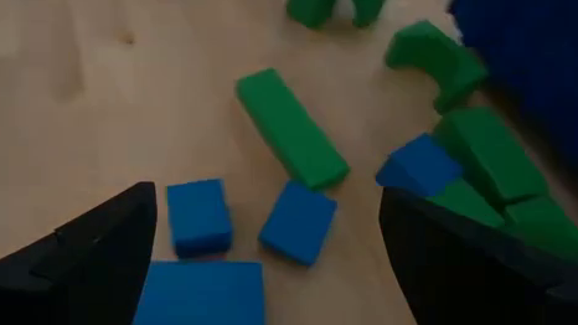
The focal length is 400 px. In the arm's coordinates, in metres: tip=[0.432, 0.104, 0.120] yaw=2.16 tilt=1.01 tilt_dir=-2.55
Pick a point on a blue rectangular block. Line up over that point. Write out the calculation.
Blue rectangular block: at (294, 231)
Where the gripper would land: (253, 295)
Error right in the picture ≈ 0.022 m
Error up in the picture ≈ 0.032 m
Picture right, in the arm's axes = (cos(yaw), sin(yaw)) = (cos(2.16), sin(2.16)) = (-0.556, 0.831)
Picture up, in the arm's axes = (-sin(yaw), cos(yaw)) = (-0.831, -0.556)
Move = error right × picture right + error up × picture up = 0.022 × (-0.556, 0.831) + 0.032 × (-0.831, -0.556) = (-0.039, 0.000) m
New position = tip + move = (0.432, 0.104) + (-0.039, 0.000) = (0.393, 0.104) m
Length of the move = √((-0.039)² + 0.000²) = 0.039 m
Lined up to begin with (within 0.02 m)? 0.039 ≥ 0.02, so no
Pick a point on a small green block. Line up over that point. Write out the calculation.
Small green block: at (473, 135)
Where the gripper would land: (253, 295)
Error right in the picture ≈ 0.131 m
Error up in the picture ≈ 0.090 m
Picture right, in the arm's axes = (cos(yaw), sin(yaw)) = (cos(2.16), sin(2.16)) = (-0.556, 0.831)
Picture up, in the arm's axes = (-sin(yaw), cos(yaw)) = (-0.831, -0.556)
Move = error right × picture right + error up × picture up = 0.131 × (-0.556, 0.831) + 0.090 × (-0.831, -0.556) = (-0.148, 0.059) m
New position = tip + move = (0.432, 0.104) + (-0.148, 0.059) = (0.284, 0.163) m
Length of the move = √((-0.148)² + 0.059²) = 0.159 m
Lined up to begin with (within 0.02 m)? 0.159 ≥ 0.02, so no
